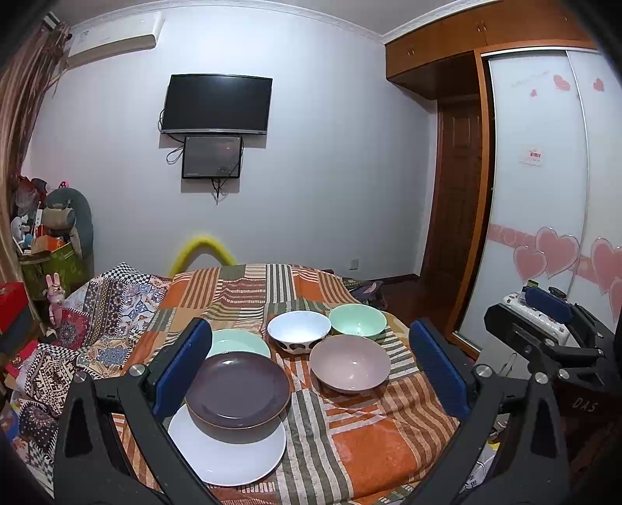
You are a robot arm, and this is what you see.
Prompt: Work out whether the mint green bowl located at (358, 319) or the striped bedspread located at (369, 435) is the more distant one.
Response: mint green bowl

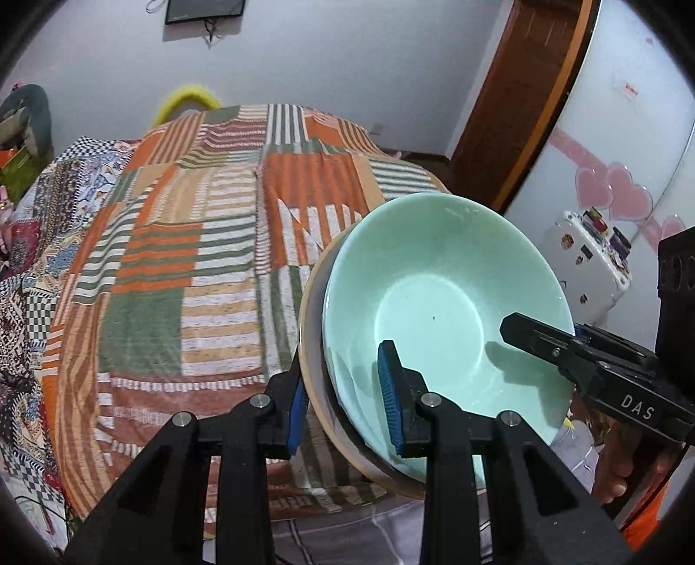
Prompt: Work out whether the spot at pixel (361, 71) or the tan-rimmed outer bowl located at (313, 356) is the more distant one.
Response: spot at pixel (361, 71)

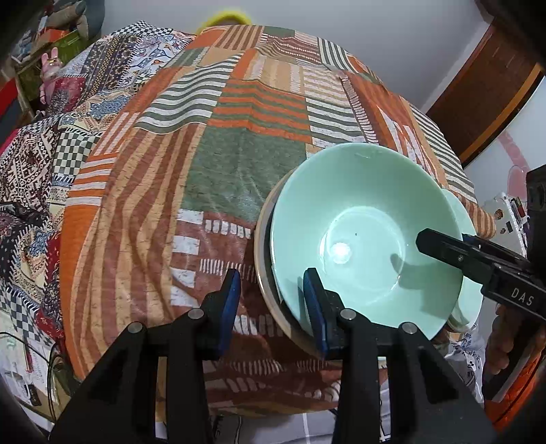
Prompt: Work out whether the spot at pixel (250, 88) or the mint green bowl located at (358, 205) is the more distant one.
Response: spot at pixel (250, 88)

